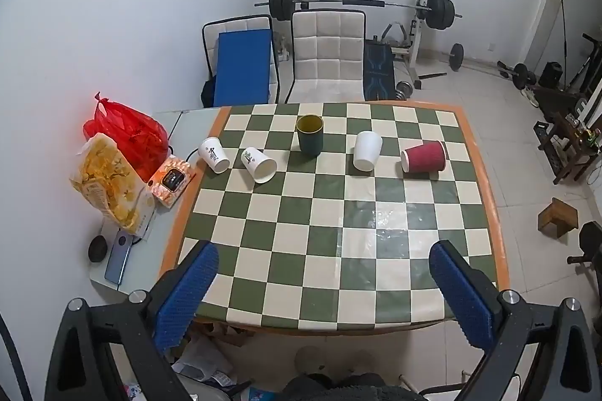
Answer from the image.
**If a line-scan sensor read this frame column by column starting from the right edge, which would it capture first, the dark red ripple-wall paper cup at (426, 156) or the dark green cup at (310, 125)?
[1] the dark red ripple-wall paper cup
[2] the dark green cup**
1

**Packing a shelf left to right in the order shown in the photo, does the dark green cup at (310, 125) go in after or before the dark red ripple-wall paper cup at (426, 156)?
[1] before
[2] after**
1

